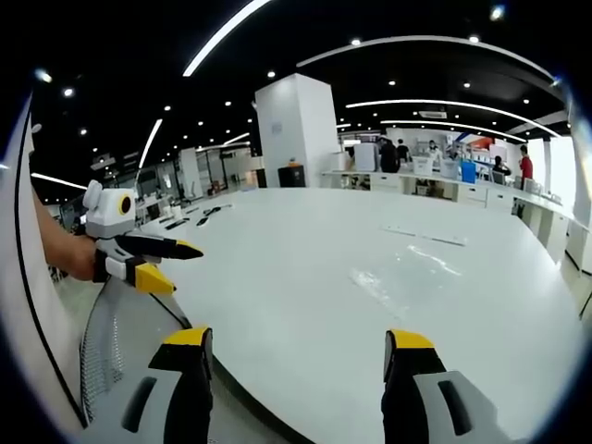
Query: From where the camera stands, is the surface at (401, 298) or the bag at (407, 273) closer?
Result: I'd say the surface at (401, 298).
Query: Tell me how far into the scene the table at (305, 277) sits, measured from the camera. Round it.
Result: 41 centimeters, roughly.
Query: what is distance of the surface at (292, 163) to the camera
Round it.
Result: I'd say 303 centimeters.
Query: Checking: how far is the surface at (438, 240) from my camera right now? Round it.
Result: The surface at (438, 240) sits about 47 centimeters away.
